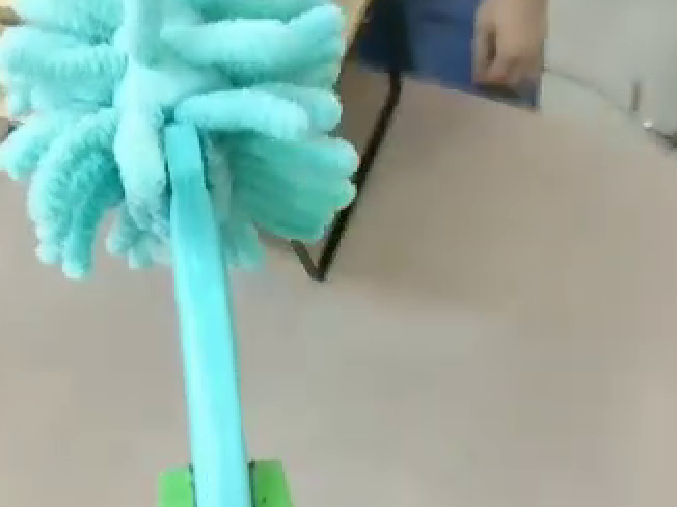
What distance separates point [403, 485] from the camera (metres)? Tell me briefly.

Point [403, 485] sits about 0.570 meters away.

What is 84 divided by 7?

84 divided by 7 is 12.

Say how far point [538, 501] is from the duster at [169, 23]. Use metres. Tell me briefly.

Roughly 0.506 meters.

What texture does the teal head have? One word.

Fluffy

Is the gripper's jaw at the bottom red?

No, it is green.

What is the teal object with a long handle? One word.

Duster

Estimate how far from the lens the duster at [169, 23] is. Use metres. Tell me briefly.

It's about 0.146 meters away.

